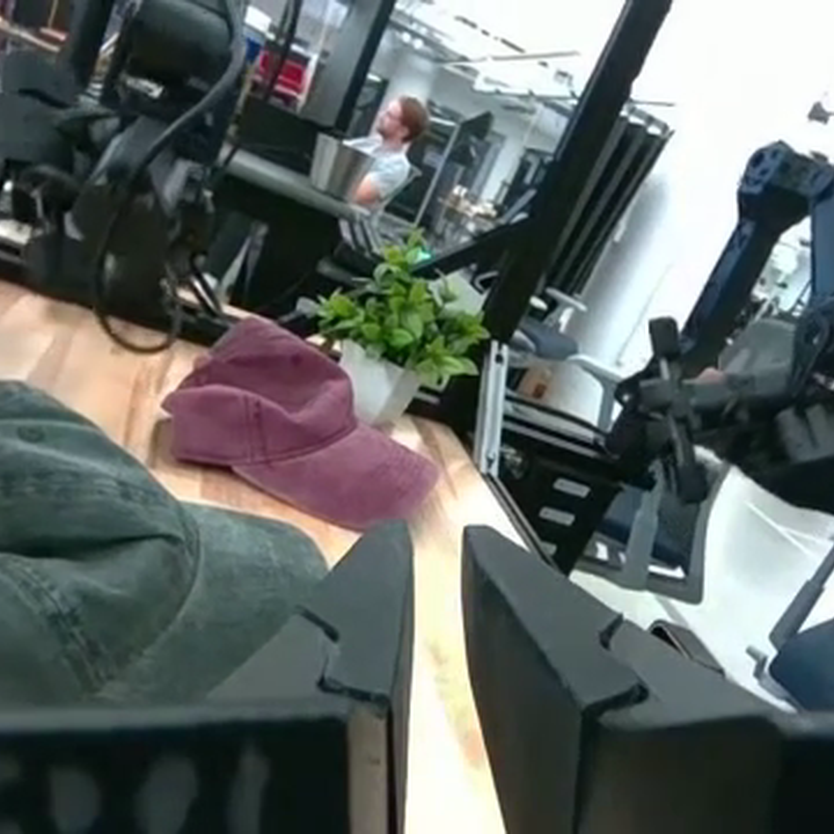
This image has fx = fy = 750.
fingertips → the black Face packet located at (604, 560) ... Not in frame
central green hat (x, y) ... (47, 545)
